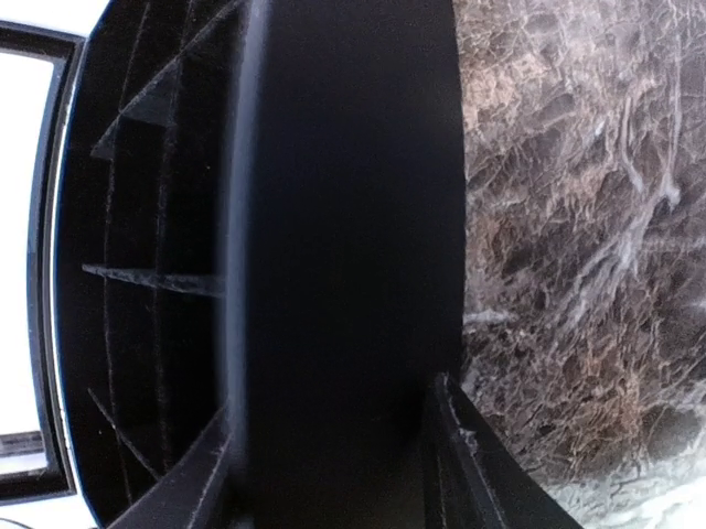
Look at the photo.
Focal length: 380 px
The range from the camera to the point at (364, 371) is 67 millimetres.
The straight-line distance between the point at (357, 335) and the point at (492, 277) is 52 millimetres.
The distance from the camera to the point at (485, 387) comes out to 99 millimetres.
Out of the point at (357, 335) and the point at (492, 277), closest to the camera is the point at (357, 335).
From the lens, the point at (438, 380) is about 75 millimetres away.
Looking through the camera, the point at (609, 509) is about 71 millimetres away.
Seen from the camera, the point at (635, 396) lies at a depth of 71 millimetres.
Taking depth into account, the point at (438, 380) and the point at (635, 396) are 54 millimetres apart.
